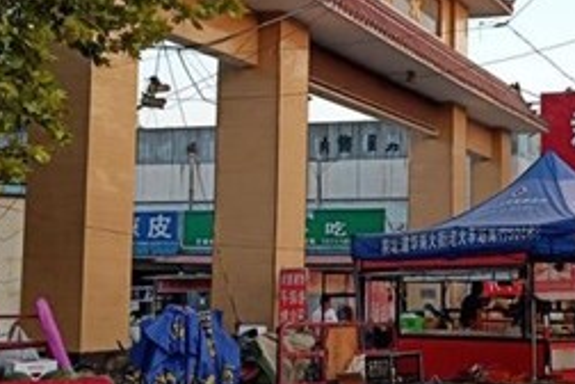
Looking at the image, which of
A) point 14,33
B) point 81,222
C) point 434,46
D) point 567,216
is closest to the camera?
point 14,33

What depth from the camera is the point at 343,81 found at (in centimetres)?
1646

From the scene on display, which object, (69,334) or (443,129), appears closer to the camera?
(69,334)

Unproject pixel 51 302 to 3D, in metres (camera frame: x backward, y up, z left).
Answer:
(-11.34, -1.16, 2.43)

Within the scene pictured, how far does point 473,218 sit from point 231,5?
3.83m

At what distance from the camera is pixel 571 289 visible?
11.1 meters

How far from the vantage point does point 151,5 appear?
7.95 meters

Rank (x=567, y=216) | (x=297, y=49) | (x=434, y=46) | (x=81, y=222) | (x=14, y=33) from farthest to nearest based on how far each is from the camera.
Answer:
(x=434, y=46) > (x=297, y=49) > (x=81, y=222) > (x=567, y=216) > (x=14, y=33)

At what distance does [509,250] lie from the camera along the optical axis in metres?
9.94

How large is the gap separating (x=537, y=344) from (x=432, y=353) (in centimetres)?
165

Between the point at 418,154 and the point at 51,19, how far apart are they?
1322 centimetres

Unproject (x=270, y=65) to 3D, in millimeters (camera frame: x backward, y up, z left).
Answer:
(-14184, 1669, 208)

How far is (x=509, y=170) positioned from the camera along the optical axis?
23.5 meters

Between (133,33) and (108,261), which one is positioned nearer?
(133,33)

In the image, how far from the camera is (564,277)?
1135 cm

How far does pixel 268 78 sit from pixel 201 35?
1.24m

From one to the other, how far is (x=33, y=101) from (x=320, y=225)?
85.9 ft

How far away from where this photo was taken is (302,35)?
14.4 metres

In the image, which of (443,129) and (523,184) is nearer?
(523,184)

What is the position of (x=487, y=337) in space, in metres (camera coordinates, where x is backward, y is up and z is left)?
(-12.11, -1.70, -2.33)

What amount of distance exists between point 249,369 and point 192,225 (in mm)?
21754

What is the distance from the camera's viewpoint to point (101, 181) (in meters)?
11.5

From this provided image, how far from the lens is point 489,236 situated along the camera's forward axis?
1003 centimetres
